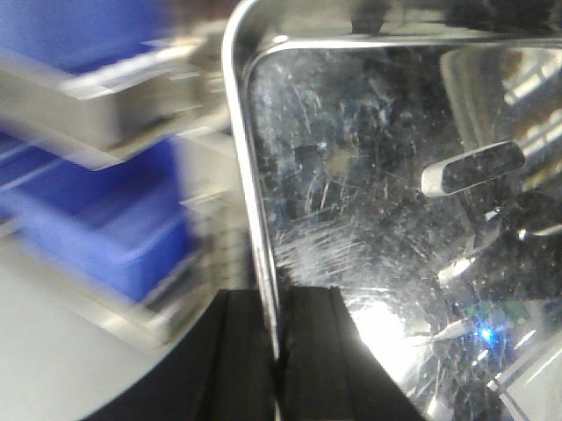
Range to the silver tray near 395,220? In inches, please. 6.7 inches
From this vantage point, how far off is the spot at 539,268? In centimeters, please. 19.6 centimeters
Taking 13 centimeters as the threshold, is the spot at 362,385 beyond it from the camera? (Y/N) N
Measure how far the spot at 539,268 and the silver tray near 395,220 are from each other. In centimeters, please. 8.0 centimeters
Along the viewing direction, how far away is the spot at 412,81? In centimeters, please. 18.4 centimeters
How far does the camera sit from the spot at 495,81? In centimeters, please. 19.5 centimeters
